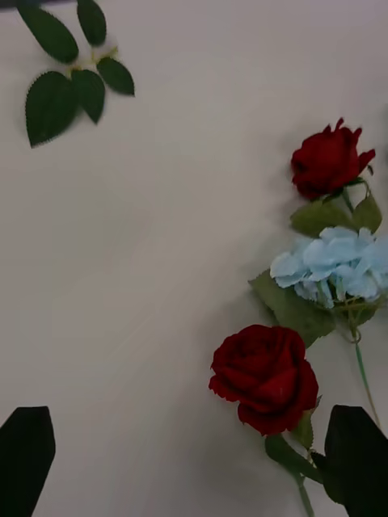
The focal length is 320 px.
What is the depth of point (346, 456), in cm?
9.3
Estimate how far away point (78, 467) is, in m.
0.25
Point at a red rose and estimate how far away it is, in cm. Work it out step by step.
Pixel: (267, 376)
Opposite edges: (229, 337), (303, 411)
Span in pixels = √((303 − 229)² + (411 − 337)²) = 105 px
Actual span ≈ 8.2 cm
Distance = focal length × actual span / span in pixels = 320 × 8.2 / 105 = 25.0 cm
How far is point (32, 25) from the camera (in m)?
0.28
